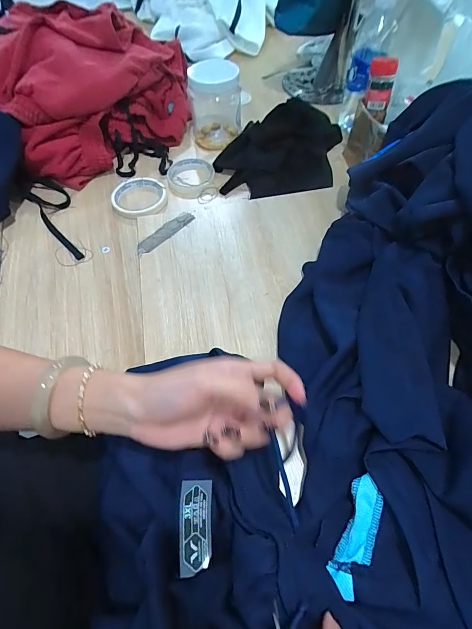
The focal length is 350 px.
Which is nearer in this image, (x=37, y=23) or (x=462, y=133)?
(x=462, y=133)

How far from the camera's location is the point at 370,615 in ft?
0.883

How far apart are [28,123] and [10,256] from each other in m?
0.241

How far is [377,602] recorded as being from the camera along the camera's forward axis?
0.274 metres

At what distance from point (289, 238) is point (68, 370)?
0.340 meters

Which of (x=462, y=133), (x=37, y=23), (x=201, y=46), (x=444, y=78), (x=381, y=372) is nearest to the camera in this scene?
(x=381, y=372)

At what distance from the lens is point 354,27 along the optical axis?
0.662m

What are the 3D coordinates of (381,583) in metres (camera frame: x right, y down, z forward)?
(0.117, 0.217, 0.279)

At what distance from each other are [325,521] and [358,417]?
95mm

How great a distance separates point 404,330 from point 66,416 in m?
0.321

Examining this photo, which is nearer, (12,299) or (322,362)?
(322,362)

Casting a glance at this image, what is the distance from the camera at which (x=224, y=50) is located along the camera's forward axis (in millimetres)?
872

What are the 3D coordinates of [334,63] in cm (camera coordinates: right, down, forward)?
(21.3, -54.5, 75.1)

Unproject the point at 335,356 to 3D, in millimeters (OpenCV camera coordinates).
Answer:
(102, 43, 354)

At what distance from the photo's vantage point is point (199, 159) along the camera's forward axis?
65.7 cm

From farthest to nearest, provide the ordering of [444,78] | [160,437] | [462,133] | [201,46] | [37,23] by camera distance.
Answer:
1. [201,46]
2. [37,23]
3. [444,78]
4. [462,133]
5. [160,437]

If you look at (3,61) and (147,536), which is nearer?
(147,536)

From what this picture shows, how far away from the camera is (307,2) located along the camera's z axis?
0.650 meters

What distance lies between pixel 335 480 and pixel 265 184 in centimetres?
50.3

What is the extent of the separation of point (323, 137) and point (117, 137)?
38.5 cm

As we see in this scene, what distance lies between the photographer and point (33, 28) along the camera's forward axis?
0.590 m

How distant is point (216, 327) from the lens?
0.427 meters

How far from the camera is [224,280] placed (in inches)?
18.04
